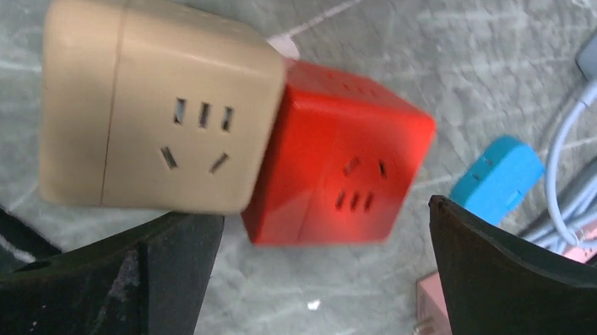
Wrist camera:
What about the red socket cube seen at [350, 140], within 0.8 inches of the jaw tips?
No

